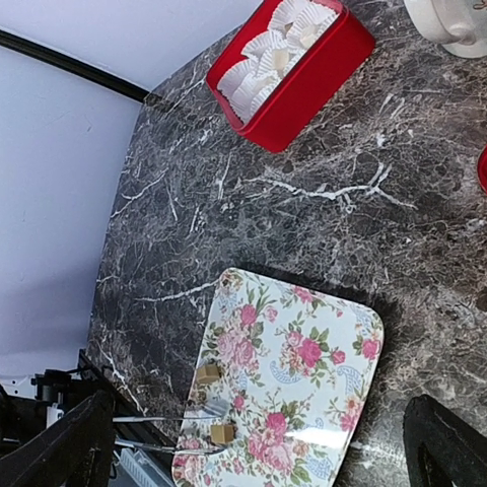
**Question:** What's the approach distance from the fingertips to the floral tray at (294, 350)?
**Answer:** Roughly 17.4 cm ahead of the tips.

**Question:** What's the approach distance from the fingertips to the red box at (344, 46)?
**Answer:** Roughly 30.2 cm ahead of the tips.

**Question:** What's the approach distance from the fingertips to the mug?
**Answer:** Roughly 18.6 cm ahead of the tips.

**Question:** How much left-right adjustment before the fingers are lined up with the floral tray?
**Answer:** Maybe 3.3 cm to the right.

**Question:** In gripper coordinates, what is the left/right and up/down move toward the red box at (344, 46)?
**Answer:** Aligning the claw with the red box at (344, 46) in the end effector's frame takes 8.6 cm to the right and 13.6 cm up.

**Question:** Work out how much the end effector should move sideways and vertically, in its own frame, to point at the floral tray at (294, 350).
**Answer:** Move the gripper 3.3 cm to the right and 13.3 cm down.

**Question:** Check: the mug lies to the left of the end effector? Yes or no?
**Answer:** no

